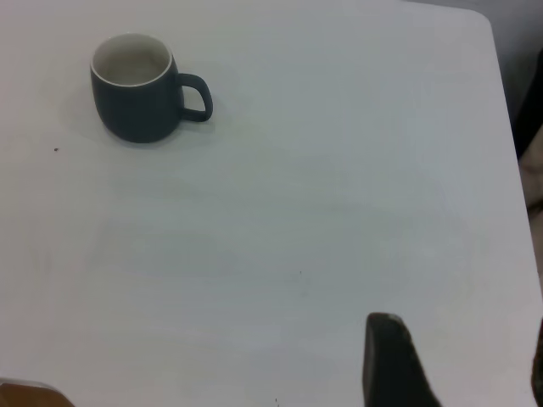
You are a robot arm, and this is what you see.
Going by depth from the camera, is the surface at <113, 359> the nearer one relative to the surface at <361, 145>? yes
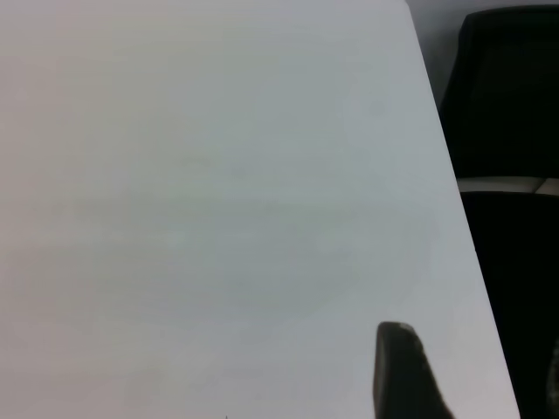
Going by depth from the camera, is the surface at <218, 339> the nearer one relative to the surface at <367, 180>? yes
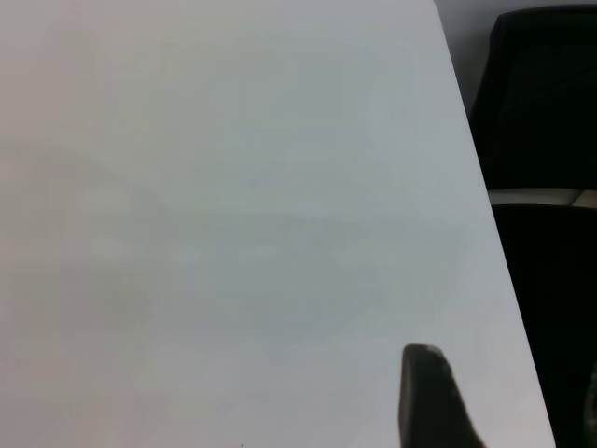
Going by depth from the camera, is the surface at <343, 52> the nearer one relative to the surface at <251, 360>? no
